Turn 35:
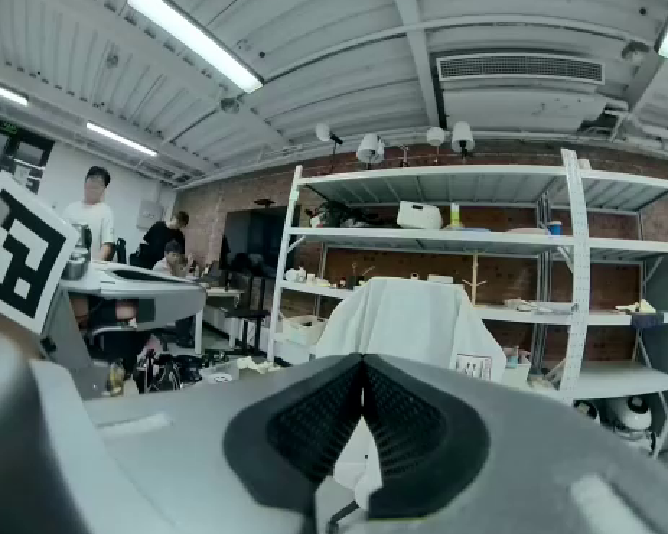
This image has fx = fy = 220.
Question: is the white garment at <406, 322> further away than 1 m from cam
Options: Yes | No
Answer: No

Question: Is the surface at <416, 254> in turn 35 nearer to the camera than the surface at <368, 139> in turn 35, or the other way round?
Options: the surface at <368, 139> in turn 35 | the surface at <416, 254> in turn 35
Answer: the surface at <368, 139> in turn 35

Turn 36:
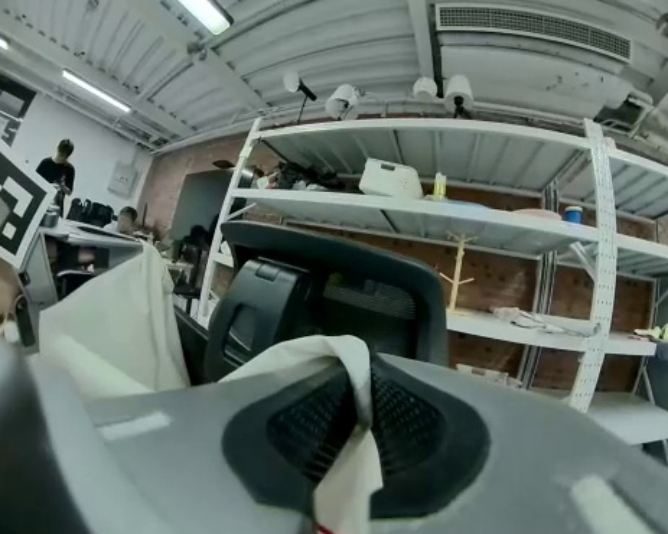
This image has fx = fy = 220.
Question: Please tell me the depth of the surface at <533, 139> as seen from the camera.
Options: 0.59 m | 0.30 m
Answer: 0.59 m

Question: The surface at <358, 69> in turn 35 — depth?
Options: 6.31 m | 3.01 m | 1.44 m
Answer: 1.44 m

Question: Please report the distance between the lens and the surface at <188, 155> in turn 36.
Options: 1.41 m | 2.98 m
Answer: 2.98 m

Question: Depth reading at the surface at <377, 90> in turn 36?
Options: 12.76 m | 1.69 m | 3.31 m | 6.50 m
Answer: 1.69 m

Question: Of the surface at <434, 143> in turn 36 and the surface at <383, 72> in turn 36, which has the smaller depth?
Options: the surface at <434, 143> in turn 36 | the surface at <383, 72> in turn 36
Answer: the surface at <434, 143> in turn 36

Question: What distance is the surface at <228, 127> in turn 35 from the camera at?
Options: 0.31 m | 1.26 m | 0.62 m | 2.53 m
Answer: 2.53 m

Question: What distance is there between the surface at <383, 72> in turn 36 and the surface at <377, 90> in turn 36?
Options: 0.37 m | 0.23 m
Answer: 0.23 m

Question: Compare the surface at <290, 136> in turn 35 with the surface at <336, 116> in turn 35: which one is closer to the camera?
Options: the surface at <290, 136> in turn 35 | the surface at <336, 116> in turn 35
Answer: the surface at <336, 116> in turn 35

